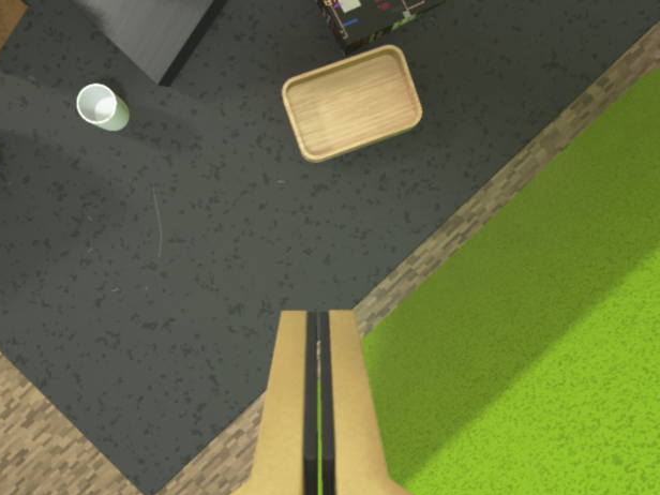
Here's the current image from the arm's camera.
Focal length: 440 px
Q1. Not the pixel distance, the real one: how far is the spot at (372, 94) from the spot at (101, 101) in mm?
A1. 234 millimeters.

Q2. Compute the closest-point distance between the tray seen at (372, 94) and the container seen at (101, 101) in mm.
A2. 133 millimeters.

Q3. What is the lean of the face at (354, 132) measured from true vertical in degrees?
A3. 90 degrees.

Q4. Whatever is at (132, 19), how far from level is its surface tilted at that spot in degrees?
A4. 20 degrees.

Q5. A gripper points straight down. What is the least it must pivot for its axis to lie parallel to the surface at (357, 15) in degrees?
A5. 80 degrees.

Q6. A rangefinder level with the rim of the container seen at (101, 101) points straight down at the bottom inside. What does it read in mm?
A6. 25 millimeters.

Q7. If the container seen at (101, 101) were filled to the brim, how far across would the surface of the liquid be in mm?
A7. 29 millimeters.

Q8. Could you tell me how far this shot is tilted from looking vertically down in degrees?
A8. 3 degrees.

